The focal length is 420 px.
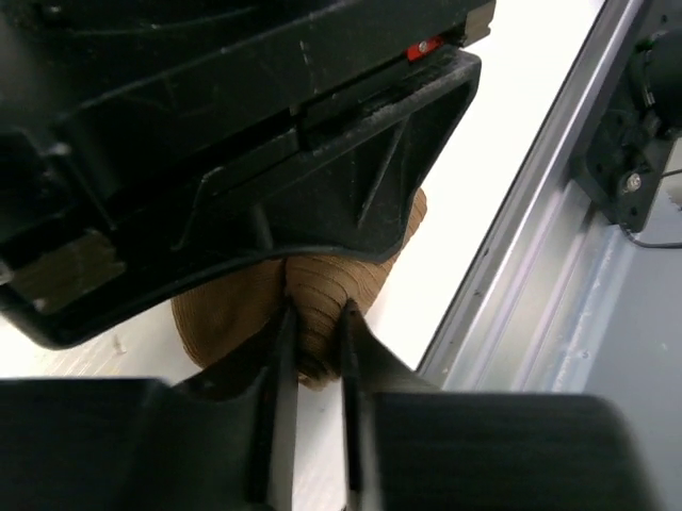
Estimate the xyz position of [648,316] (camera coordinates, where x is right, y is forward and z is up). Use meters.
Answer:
(0.198, 0.265, -0.038)

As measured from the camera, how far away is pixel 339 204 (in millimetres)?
108

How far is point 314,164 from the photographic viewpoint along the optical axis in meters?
0.073

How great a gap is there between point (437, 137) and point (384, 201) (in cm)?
2.4

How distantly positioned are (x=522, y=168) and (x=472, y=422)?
0.745 ft

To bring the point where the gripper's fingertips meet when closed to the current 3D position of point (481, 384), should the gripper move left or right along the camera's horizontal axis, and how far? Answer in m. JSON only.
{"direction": "right", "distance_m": 0.075}

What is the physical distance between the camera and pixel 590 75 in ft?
0.863

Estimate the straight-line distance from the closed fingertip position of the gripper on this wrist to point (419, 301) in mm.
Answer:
61

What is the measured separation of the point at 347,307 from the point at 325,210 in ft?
0.128

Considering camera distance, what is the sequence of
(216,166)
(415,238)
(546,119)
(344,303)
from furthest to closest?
(546,119) → (415,238) → (344,303) → (216,166)

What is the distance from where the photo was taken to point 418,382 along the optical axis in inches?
3.13

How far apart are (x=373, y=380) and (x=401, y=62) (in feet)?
0.197

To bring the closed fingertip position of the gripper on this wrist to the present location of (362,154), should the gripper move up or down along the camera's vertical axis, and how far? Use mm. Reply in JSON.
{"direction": "up", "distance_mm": 43}

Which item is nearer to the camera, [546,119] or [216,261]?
[216,261]

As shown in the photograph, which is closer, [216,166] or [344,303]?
[216,166]

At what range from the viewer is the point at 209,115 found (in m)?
0.050

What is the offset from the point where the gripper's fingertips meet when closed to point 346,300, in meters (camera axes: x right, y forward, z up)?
(0.008, -0.012, 0.004)

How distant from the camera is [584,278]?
0.242m

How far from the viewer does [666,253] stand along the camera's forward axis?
0.278 metres

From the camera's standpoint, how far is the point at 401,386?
0.075m

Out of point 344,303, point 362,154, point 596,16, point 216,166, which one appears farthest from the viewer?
point 596,16

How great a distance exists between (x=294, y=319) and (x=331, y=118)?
0.217 feet

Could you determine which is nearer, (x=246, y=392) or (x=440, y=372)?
(x=246, y=392)

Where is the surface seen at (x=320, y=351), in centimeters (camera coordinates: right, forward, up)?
(-0.6, 12.7, -2.8)

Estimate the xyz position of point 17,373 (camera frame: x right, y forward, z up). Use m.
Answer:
(-0.097, 0.125, -0.035)

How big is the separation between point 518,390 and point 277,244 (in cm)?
17.7

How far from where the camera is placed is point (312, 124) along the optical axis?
0.071 metres
